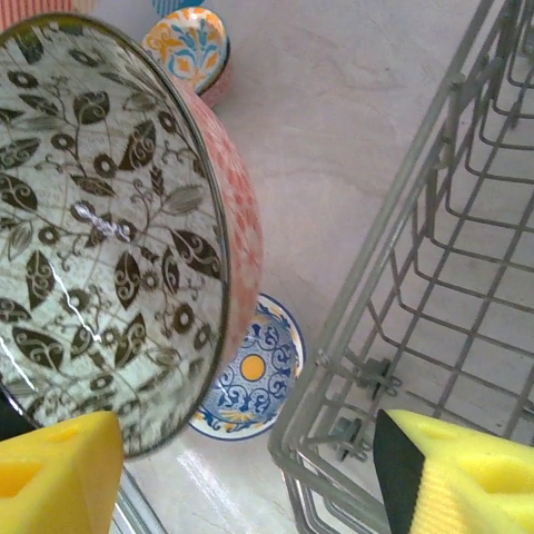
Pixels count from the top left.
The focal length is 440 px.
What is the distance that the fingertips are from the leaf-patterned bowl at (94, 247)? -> ~103 mm
